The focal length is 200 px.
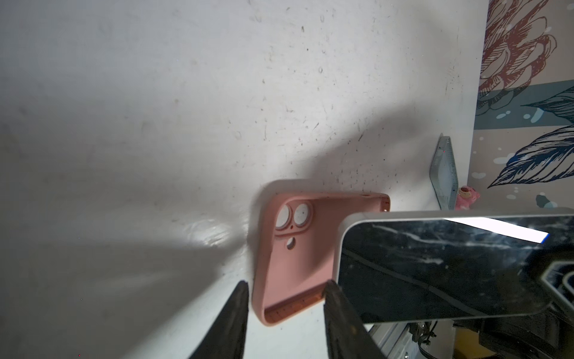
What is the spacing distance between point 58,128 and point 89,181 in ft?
0.055

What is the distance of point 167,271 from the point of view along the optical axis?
0.088 m

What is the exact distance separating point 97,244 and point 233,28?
0.319 feet

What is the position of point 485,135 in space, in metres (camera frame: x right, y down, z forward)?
(0.510, -0.094, 0.514)

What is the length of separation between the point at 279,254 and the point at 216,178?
6.1 cm

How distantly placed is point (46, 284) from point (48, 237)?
15 mm

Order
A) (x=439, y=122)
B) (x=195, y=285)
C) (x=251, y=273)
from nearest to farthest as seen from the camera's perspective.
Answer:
(x=195, y=285) < (x=251, y=273) < (x=439, y=122)

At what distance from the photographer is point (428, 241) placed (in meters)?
0.109

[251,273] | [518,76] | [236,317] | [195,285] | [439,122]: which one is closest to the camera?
[236,317]

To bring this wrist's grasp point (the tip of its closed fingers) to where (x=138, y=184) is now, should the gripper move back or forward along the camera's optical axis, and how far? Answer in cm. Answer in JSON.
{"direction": "back", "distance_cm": 1.8}

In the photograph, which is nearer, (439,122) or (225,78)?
(225,78)

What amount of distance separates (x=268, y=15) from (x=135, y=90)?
71mm

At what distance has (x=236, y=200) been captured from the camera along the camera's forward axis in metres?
0.104

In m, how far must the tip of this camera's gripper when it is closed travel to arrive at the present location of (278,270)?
0.033

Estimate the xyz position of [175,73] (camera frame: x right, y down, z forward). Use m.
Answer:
(-0.043, -0.037, 0.079)

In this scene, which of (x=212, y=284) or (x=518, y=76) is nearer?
(x=212, y=284)

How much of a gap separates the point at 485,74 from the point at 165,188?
2.376 feet

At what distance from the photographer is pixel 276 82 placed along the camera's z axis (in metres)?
0.108

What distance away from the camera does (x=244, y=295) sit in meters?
0.084

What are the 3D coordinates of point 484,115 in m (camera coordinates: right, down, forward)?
(0.503, -0.140, 0.509)

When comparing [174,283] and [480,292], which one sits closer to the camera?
[174,283]

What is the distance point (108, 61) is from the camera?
0.218ft

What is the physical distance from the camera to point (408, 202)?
263 millimetres

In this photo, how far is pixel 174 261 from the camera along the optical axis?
89 millimetres

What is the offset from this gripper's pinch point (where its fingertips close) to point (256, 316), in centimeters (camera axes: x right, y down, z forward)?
(-1.7, 2.9, 2.8)

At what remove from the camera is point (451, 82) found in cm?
32.6

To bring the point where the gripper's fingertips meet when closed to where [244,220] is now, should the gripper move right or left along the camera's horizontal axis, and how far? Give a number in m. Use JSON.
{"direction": "left", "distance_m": 0.021}
